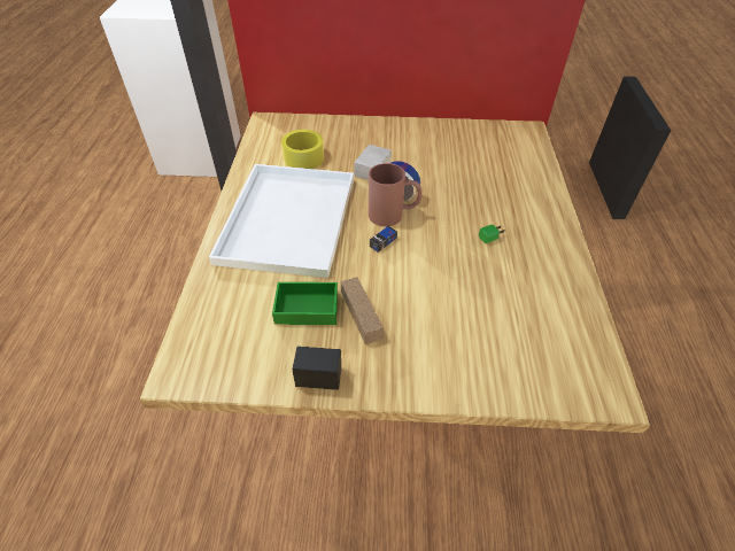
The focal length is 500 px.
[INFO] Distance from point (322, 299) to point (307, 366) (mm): 179 millimetres
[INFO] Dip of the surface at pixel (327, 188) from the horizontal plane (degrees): 0 degrees
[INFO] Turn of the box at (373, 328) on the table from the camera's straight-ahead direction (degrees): 21 degrees
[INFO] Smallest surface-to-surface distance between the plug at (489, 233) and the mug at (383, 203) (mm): 132 millimetres
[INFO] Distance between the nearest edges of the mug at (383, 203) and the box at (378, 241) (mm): 19 millimetres
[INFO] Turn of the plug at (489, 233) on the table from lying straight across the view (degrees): 26 degrees
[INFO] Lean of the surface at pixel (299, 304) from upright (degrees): 90 degrees
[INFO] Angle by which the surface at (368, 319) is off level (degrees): 0 degrees
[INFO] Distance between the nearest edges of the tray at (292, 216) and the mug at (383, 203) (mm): 49 millimetres
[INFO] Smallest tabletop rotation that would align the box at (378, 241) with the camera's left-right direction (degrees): 46 degrees
